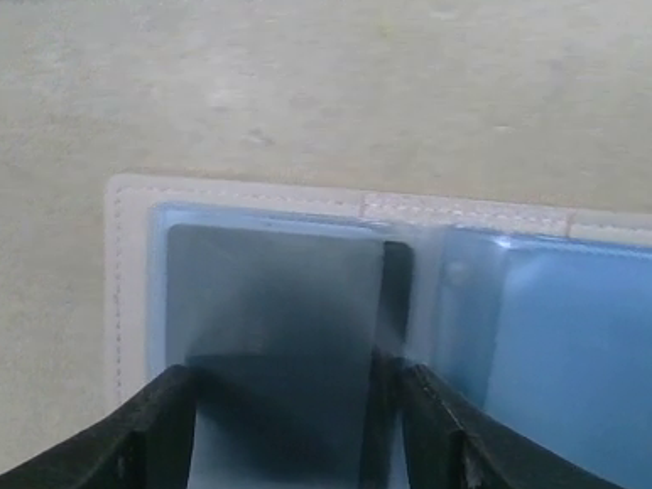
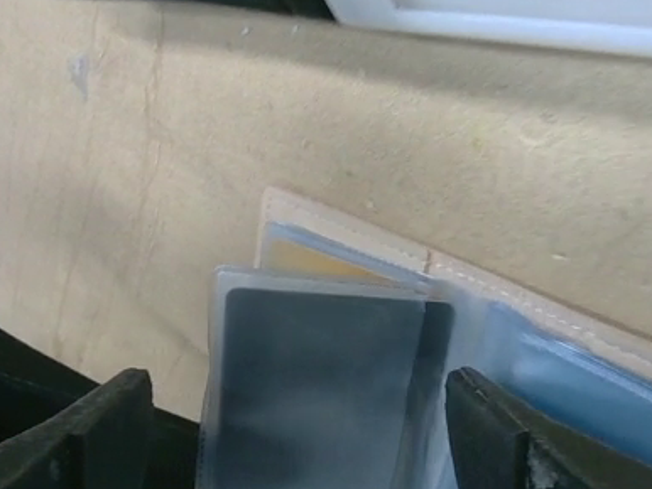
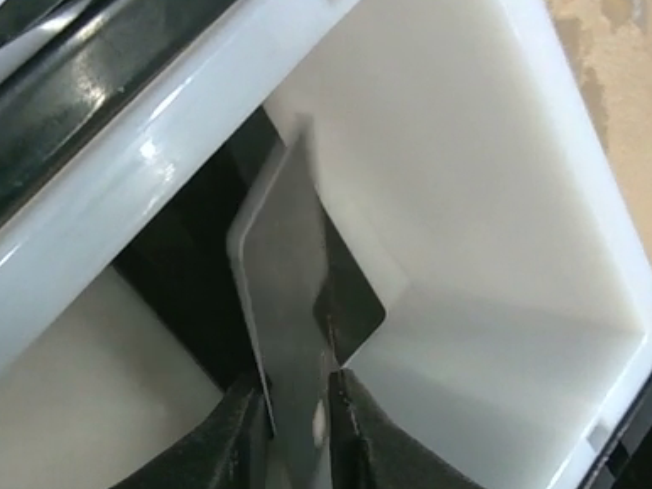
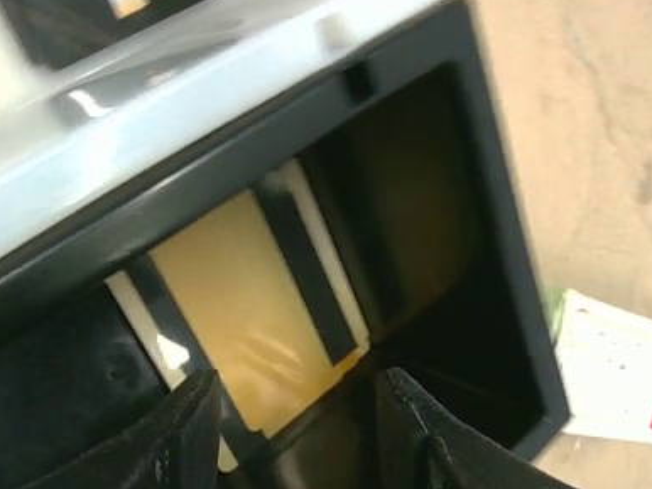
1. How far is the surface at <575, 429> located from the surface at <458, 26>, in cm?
The distance is about 19.4 centimetres.
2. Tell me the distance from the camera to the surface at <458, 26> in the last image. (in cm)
Around 13.8 centimetres.
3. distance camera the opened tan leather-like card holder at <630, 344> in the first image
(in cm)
Depth: 13.6 centimetres.
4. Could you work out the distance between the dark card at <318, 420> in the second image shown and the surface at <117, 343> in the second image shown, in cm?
Roughly 15.7 centimetres.
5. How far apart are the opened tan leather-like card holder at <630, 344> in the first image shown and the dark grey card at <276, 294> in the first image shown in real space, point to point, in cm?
That's roughly 7.5 centimetres.
